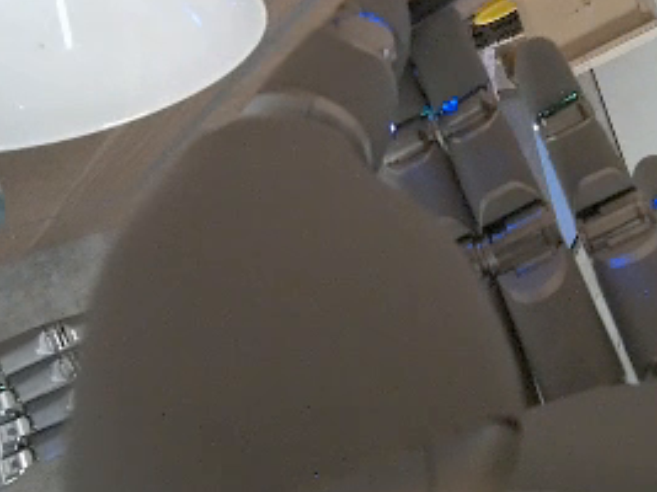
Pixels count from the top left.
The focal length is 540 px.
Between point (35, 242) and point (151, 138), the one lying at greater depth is point (35, 242).
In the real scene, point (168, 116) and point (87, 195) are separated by 0.221 metres, point to point.
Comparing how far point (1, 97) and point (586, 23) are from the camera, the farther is point (586, 23).
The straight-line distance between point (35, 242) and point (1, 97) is 0.694 metres.
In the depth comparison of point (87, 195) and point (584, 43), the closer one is point (584, 43).
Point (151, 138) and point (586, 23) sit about 0.475 metres from each other.
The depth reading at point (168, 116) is 0.534 metres.
